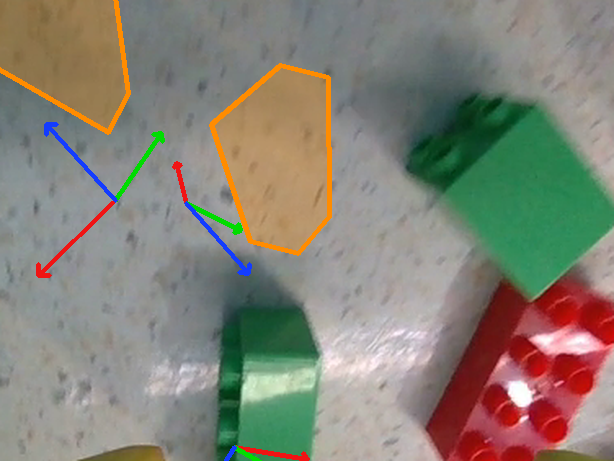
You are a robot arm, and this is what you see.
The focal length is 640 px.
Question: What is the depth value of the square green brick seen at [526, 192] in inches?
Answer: 5.9 inches.

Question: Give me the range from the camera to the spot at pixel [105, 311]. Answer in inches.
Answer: 6.9 inches.

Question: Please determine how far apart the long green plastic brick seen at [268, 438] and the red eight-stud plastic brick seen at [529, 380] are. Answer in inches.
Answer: 3.0 inches.

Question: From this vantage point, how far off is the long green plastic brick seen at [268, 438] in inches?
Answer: 6.2 inches.

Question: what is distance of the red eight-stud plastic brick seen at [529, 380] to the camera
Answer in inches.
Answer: 6.9 inches.

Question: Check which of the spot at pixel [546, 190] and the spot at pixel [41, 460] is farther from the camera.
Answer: The spot at pixel [41, 460].

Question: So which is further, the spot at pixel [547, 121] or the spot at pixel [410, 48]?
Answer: The spot at pixel [410, 48].

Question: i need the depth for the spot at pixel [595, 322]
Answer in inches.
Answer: 6.8 inches.

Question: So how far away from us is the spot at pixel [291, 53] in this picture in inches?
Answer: 6.5 inches.

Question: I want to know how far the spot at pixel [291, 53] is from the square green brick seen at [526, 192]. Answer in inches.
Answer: 2.7 inches.

